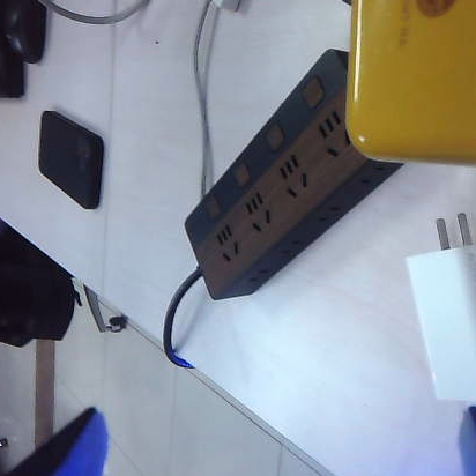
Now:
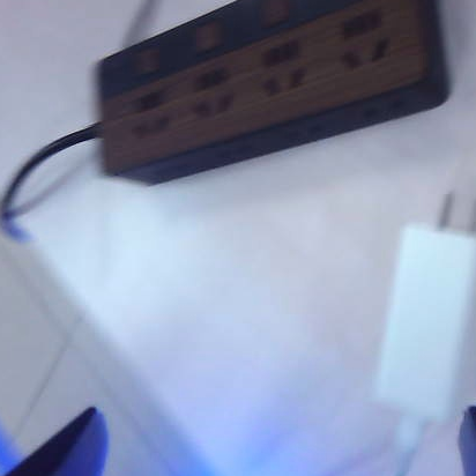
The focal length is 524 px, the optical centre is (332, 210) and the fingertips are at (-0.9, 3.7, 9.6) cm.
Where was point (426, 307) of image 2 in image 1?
[442, 316]
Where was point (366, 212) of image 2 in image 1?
[397, 256]
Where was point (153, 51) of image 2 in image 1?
[213, 202]
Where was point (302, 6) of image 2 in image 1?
[290, 127]
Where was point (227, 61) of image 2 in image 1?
[259, 186]
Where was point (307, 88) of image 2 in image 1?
[314, 183]
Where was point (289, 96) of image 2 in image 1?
[305, 193]
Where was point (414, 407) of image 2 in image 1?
[468, 399]
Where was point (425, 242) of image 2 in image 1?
[422, 265]
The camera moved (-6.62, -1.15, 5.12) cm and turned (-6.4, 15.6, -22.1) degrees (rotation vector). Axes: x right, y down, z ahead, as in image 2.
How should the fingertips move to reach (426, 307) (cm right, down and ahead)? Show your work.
Match in image 1: (442, 316)
Lens distortion: small
Corrected for the turn = (442, 316) rotated by (6.4, -15.6, 22.1) degrees = (265, 262)
Shift in x = 265 - 426 = -161 px
Pixels from centre = 265 - 332 = -67 px
Depth = (focal length * move right - pixels from centre * move ahead) / shift = (524 * (-6.62) - (-67) * 5.12) / (-161) = (-3468.88 - (-343.04)) / (-161) = -3125.84 / (-161) = 19.4 cm
Right of the camera = (x - centre x) * depth / focal length = (426 - 332) * 19.4 / 524 = 3.5 cm
Down from the camera = (y - centre y) * depth / focal length = (307 - 210) * 19.4 / 524 = 3.6 cm
Offset = (right, down, depth) - fingertips = (3.5, 3.6, 19.4) - (-0.9, 3.7, 9.6) = (4.4, -0.1, 9.8) cm
Between the fingers? no
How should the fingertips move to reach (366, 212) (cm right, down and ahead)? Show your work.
Match in image 1: (397, 256)
Lens distortion: small
Corrected for the turn = (397, 256) rotated by (6.4, -15.6, 22.1) degrees = (246, 192)
Shift in x = 246 - 366 = -120 px
Pixels from centre = 246 - 332 = -86 px
Depth = (focal length * move right - pixels from centre * move ahead) / shift = (524 * (-6.62) - (-86) * 5.12) / (-120) = (-3468.88 - (-440.32)) / (-120) = -3028.56 / (-120) = 25.2 cm
Right of the camera = (x - centre x) * depth / focal length = (366 - 332) * 25.2 / 524 = 1.6 cm
Down from the camera = (y - centre y) * depth / focal length = (212 - 210) * 25.2 / 524 = 0.1 cm
Offset = (right, down, depth) - fingertips = (1.6, 0.1, 25.2) - (-0.9, 3.7, 9.6) = (2.5, -3.6, 15.6) cm
Between the fingers? no
